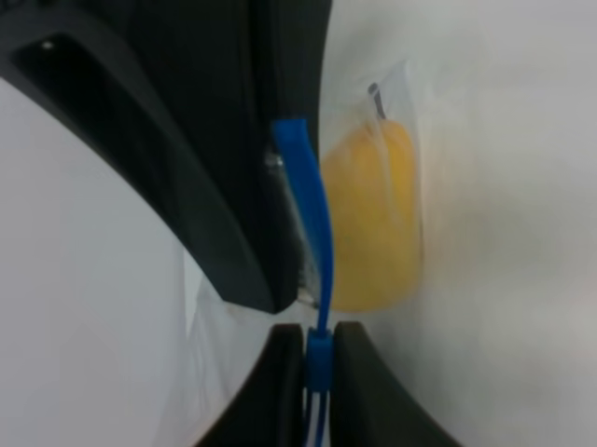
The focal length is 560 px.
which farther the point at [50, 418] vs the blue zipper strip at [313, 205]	The point at [50, 418]
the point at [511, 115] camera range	21.0 cm
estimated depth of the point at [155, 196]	10.9 cm
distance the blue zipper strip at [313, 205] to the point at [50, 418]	38.7 cm
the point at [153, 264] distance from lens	45.7 cm
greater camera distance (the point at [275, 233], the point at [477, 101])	The point at [477, 101]
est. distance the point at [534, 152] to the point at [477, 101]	3.1 cm
